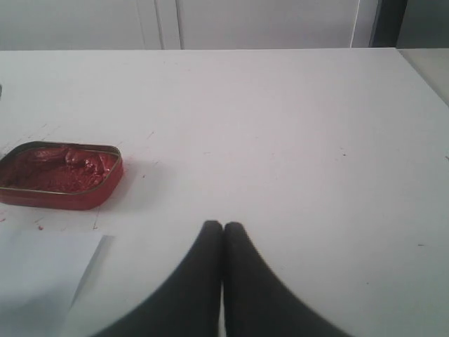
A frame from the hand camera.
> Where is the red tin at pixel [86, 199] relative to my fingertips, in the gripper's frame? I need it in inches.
left: 5.3 in / down: 3.5 in / forward: 8.3 in
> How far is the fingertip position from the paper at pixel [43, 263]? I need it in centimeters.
approximately 25.5 cm
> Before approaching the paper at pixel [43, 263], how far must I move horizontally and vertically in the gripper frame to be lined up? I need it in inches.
left: 6.2 in / down: 4.9 in
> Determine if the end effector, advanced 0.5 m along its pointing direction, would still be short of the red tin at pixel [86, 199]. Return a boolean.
false
